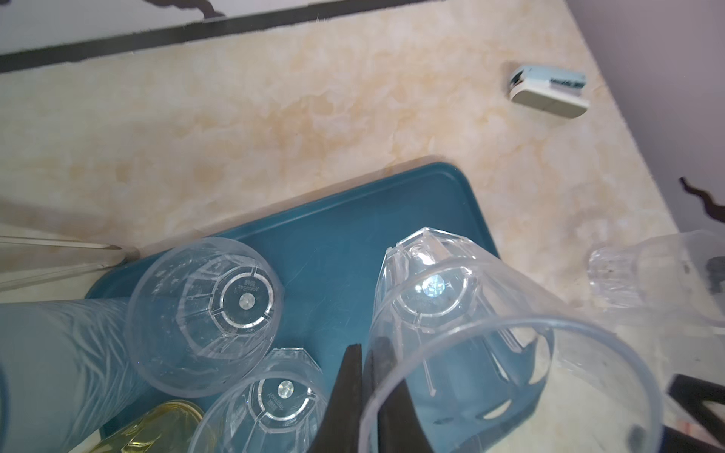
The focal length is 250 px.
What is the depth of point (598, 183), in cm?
34.7
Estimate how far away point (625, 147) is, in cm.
36.8
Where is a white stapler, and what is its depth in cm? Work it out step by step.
Position in the image: (549, 90)
Edge pixels: (509, 81), (583, 97)
Span in the image = √((583 − 509)² + (97 − 81)²) = 76 px
Real span ≈ 9.6 cm
Depth = focal length × real span / span in the image = 250 × 9.6 / 76 = 31.6 cm
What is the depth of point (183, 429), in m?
0.210
